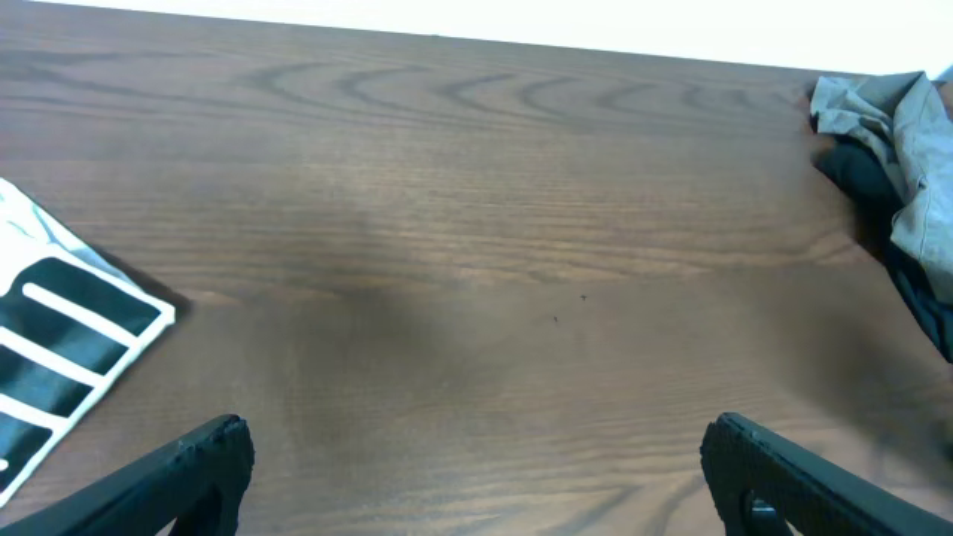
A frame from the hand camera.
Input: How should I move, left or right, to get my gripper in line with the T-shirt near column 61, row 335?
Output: Left.
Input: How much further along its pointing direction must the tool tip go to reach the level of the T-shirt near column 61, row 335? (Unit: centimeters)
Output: 16.5 cm.
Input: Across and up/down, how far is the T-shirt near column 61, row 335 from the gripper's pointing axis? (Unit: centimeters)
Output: Left by 24.8 cm, down by 8.8 cm.
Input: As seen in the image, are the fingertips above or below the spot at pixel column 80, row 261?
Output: Below.
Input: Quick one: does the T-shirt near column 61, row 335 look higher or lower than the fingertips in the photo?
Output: Higher.
